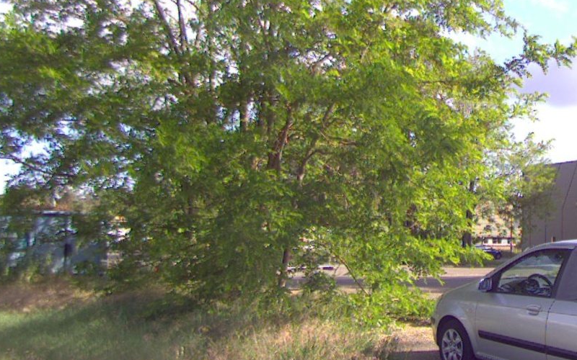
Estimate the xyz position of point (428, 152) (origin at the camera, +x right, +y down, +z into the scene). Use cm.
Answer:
(137, -26, 683)

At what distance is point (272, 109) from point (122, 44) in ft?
7.04

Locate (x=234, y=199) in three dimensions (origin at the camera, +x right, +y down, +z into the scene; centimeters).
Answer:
(-55, 22, 803)

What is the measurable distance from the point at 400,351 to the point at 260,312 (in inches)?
71.6

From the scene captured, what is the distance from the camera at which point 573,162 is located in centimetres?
7228

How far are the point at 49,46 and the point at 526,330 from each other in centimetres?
798

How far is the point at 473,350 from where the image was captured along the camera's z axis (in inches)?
285

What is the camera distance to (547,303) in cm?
596

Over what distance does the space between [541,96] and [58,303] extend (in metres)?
8.06

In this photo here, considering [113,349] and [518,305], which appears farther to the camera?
[113,349]

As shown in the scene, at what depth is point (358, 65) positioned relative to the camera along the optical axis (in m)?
7.63

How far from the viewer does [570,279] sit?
5.85 meters

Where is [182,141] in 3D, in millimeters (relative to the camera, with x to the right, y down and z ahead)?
(-1042, -373, 7690)

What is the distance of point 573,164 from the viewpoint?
72307 mm

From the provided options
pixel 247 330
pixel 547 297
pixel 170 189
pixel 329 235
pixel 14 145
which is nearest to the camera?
pixel 547 297

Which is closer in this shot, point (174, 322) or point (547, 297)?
point (547, 297)

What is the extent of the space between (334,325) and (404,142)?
2441 millimetres

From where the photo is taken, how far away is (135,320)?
9.43m

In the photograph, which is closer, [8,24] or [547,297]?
[547,297]

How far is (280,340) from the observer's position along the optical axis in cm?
797

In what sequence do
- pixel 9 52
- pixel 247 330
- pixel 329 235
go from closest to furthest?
pixel 247 330 → pixel 329 235 → pixel 9 52

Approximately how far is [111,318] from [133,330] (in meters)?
0.95

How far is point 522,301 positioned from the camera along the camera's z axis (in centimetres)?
627
